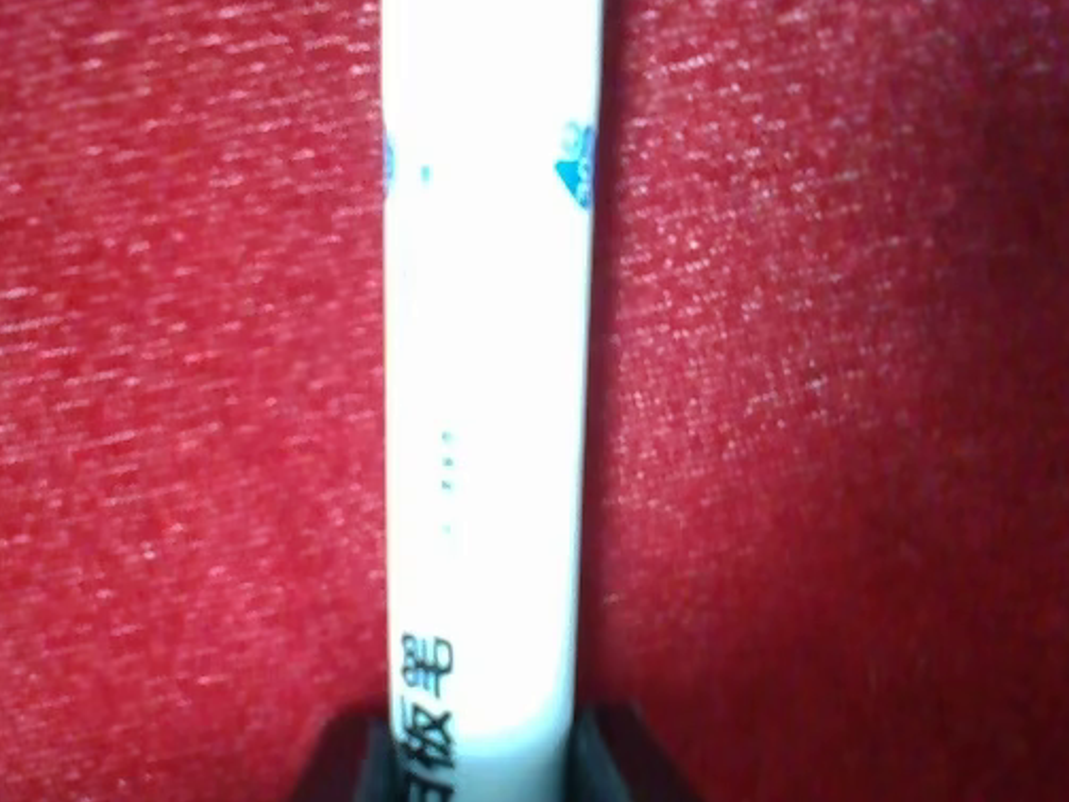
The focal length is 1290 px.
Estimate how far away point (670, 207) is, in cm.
10.8
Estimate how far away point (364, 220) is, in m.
0.11
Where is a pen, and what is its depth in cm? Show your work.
Pixel: (491, 403)
Opposite edges: (387, 487), (581, 487)
Size in pixels = 581 - 387 = 194 px
Physical size: about 1.5 cm
Distance from the camera = focal length * physical size / size in pixels = 1290 * 1.5 / 194 = 10.0 cm
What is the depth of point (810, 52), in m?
0.11
